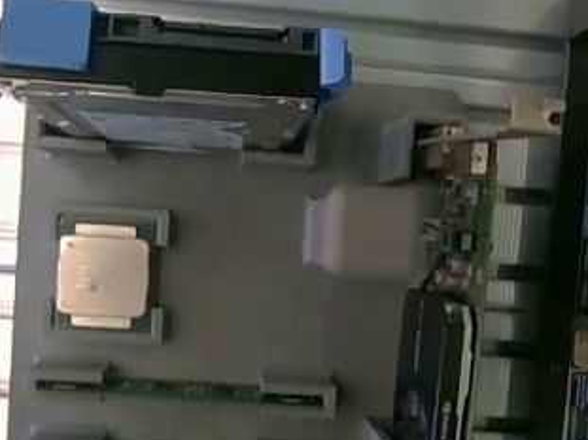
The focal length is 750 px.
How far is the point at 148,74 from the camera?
0.221 meters

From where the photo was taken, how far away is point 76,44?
215mm

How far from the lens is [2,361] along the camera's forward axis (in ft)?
1.200

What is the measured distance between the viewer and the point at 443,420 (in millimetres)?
304

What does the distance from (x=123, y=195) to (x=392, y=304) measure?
0.474 feet

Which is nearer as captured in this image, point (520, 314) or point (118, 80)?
point (118, 80)

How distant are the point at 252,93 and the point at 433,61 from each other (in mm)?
190

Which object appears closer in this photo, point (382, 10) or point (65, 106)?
point (65, 106)

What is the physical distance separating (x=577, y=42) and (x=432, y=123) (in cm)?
9.4

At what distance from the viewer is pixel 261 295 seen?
0.370 metres

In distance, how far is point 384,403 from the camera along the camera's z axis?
0.374m

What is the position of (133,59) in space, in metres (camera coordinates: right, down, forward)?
(-0.048, -0.047, 0.220)

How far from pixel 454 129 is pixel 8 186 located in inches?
8.56

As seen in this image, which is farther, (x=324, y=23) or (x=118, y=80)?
(x=324, y=23)

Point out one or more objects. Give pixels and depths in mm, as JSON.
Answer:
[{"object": "dark expansion card", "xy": [432, 389], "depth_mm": 309}, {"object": "square silver processor", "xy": [112, 276], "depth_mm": 350}]

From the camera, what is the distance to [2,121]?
36.8 cm

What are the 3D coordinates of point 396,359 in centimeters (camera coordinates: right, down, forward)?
(5.1, 7.1, 37.5)

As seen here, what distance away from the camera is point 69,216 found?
35.2 cm
